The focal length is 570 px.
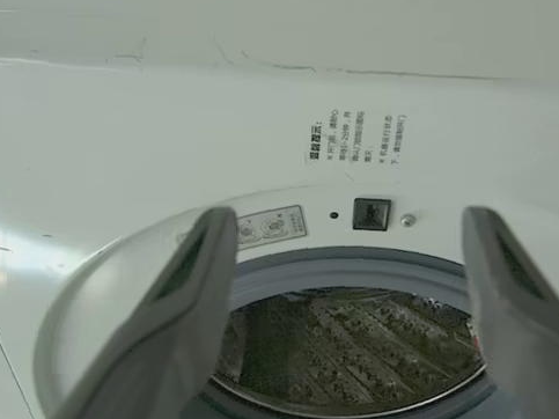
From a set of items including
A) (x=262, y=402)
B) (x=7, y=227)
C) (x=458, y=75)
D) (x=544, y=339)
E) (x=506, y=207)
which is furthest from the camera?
(x=262, y=402)

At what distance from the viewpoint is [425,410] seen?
0.614 meters

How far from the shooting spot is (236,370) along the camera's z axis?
0.666 m

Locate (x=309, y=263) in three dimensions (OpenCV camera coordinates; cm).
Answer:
(1.9, 3.4, 36.7)

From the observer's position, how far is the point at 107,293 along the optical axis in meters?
0.391

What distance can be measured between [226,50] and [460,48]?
0.396ft

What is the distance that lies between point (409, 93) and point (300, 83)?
52 millimetres

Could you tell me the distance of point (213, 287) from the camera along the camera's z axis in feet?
0.311

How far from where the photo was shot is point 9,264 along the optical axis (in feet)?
1.184

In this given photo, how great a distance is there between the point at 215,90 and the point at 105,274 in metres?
0.165

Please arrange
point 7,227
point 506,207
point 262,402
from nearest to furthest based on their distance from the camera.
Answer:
point 506,207 < point 7,227 < point 262,402

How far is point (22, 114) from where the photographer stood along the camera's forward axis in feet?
0.954

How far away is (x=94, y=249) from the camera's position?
13.58 inches

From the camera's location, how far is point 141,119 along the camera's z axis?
287 mm

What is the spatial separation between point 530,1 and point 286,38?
18.2cm

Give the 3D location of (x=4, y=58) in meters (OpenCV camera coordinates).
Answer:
(-0.127, -0.070, 0.274)

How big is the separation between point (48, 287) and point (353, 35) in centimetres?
24.1

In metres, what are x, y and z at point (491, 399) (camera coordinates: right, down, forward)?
(0.206, 0.186, 0.539)

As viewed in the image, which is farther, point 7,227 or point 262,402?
point 262,402

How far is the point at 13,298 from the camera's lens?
1.249 feet

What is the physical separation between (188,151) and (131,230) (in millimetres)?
67

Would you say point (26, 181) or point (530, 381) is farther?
point (26, 181)

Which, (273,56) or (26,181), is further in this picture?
(26,181)
